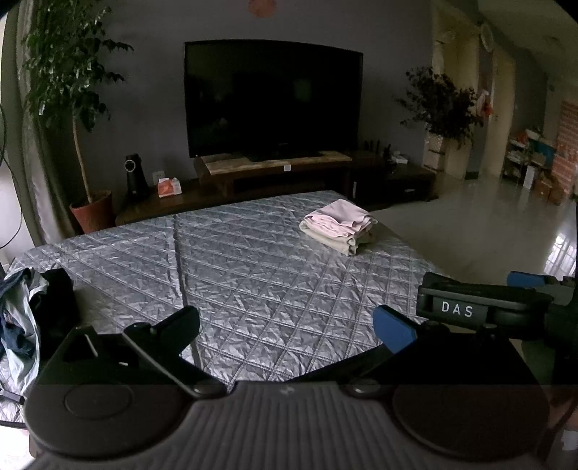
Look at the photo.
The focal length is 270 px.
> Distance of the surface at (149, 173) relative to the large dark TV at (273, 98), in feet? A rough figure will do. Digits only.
3
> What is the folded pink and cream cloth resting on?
It is resting on a grey quilted surface that looks like a bed.
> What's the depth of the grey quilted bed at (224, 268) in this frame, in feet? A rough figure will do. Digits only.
2
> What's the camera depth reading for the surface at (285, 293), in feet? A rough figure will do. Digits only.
2
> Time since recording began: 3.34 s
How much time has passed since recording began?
3.34 seconds have passed since recording began.
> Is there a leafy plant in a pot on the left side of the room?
Yes, a tall leafy plant stands in a pot on the left.
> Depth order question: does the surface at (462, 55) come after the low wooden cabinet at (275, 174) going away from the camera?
Yes
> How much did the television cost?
The photo can't show what the television cost, so I can't tell.
